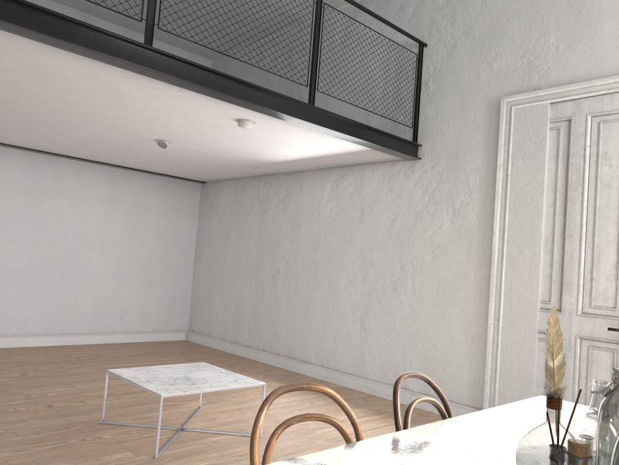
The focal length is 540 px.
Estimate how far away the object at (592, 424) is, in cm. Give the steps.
Endpoints: (605, 381), (590, 457)
Physical size: about 23.4 cm
Apparent size = sqrt((605 - 590)^2 + (457 - 381)^2) = 77 px
Distance from the camera = focal length * physical size / apparent size = 540 * 23.4 / 77 = 164.1 cm
